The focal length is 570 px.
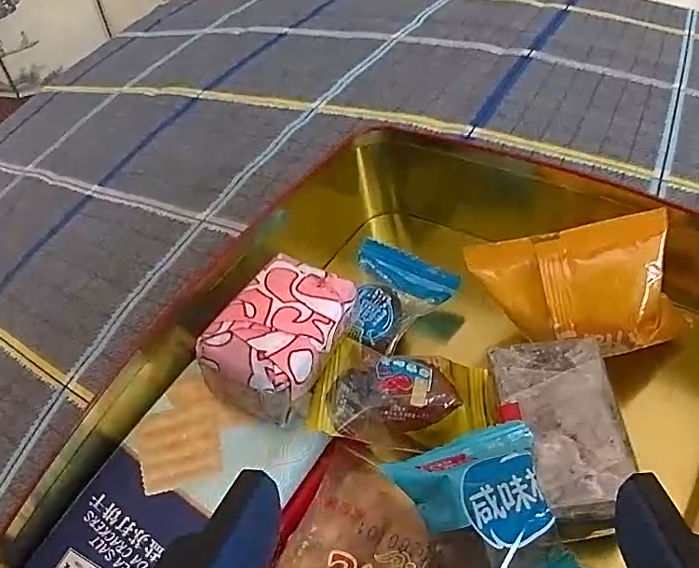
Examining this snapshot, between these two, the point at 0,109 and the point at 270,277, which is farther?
the point at 0,109

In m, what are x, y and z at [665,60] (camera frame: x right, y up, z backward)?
(0.215, 0.164, -0.338)

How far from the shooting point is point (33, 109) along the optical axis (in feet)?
1.568

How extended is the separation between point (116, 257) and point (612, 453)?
0.251 m

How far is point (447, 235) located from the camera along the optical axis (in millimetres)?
245

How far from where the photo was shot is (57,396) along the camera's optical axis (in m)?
0.231

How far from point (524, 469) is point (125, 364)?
0.396 ft

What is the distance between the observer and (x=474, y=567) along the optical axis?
4.70 inches

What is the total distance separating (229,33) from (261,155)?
9.02 inches

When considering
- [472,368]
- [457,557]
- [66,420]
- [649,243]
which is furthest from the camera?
[66,420]

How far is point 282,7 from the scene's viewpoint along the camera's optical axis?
504 millimetres

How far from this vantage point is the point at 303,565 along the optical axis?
0.145 meters

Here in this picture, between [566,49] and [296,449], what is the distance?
333 mm

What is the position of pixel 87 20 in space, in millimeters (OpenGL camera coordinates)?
(-645, 627, -1169)

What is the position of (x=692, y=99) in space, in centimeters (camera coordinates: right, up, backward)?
(20.9, 12.2, -30.1)

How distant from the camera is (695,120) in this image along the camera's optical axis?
28.4 cm

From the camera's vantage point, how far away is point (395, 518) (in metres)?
0.148

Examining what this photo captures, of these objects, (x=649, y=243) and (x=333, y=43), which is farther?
(x=333, y=43)

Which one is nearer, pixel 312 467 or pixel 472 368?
pixel 312 467

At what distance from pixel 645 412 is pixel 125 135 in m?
0.368

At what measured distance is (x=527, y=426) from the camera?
0.493 ft

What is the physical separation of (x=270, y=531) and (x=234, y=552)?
15mm

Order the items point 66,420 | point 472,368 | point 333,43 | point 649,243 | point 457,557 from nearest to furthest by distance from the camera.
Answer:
point 457,557, point 649,243, point 472,368, point 66,420, point 333,43
